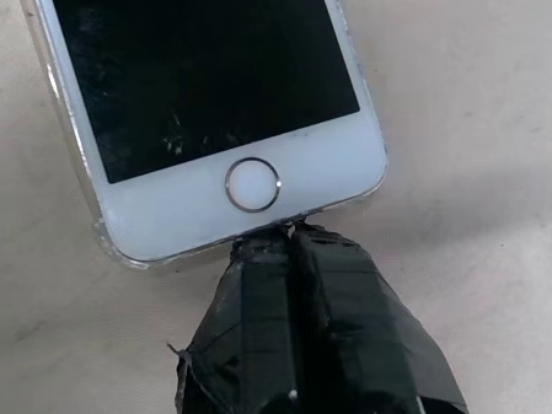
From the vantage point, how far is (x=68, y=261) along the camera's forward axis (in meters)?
0.090

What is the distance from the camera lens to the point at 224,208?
0.090 metres

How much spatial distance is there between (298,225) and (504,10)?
0.280 ft

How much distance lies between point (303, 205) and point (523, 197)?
66mm

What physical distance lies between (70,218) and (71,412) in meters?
0.037

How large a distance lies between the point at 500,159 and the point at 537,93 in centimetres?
2.1

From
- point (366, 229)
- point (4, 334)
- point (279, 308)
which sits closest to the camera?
point (279, 308)

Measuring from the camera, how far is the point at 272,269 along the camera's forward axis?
2.90 inches

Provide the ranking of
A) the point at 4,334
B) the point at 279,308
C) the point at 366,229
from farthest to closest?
the point at 366,229 > the point at 4,334 > the point at 279,308

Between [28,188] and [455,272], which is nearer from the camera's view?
[28,188]

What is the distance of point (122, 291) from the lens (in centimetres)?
9.3

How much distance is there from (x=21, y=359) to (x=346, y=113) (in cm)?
7.9

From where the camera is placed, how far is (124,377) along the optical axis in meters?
0.093

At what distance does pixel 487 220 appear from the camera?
0.125m

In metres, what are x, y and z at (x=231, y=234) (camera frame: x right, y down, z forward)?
(-0.008, 0.005, 0.090)

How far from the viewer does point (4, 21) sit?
87mm

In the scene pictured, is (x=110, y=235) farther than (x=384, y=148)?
No

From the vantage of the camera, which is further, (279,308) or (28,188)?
(28,188)

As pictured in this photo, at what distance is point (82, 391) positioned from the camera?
9.1cm

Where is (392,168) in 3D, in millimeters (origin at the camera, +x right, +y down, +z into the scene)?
(27, -9, 115)

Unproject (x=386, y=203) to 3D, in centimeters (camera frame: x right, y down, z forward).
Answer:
(2.5, -0.1, 11.5)

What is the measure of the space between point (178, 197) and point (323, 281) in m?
0.032

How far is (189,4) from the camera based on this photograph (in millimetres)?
89
